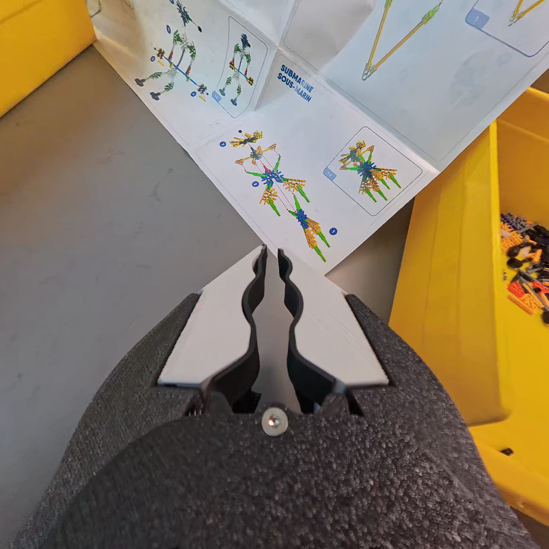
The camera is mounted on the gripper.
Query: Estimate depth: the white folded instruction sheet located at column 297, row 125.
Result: Somewhere near 0.228 m.
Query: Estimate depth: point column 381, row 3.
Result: Somewhere near 0.174 m.
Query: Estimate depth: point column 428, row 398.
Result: Somewhere near 0.061 m.
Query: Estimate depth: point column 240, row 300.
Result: Somewhere near 0.093 m.
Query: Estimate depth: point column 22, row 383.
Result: Somewhere near 0.136 m.
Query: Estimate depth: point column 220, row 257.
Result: Somewhere near 0.193 m.
